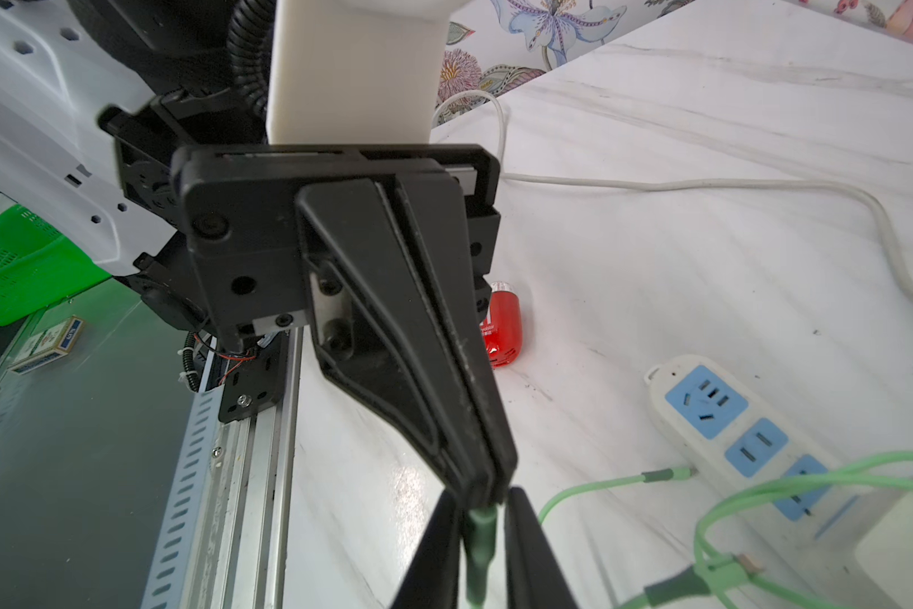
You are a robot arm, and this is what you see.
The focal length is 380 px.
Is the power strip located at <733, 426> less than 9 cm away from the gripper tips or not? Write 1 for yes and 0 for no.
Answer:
0
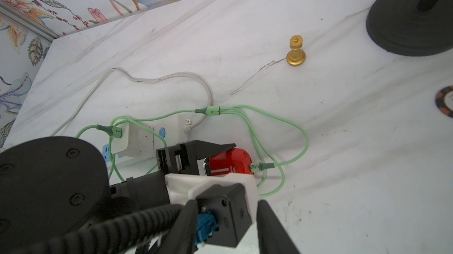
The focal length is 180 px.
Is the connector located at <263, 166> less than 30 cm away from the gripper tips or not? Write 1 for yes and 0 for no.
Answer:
1
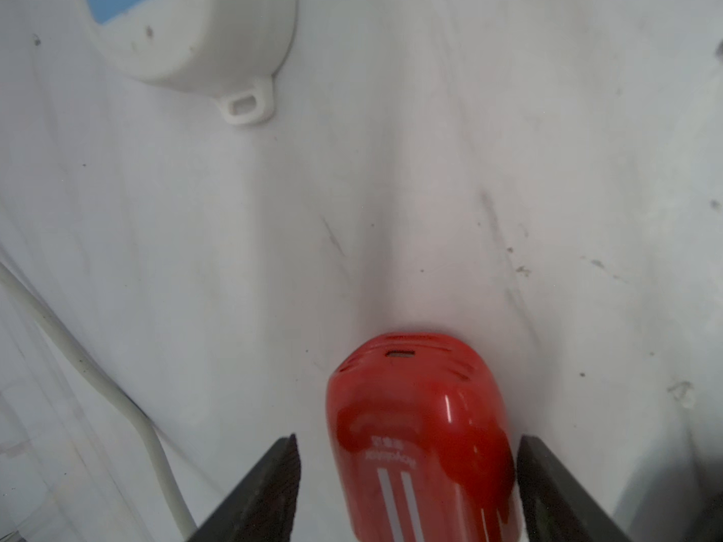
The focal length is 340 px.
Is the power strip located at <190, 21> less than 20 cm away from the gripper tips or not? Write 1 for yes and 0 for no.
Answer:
1
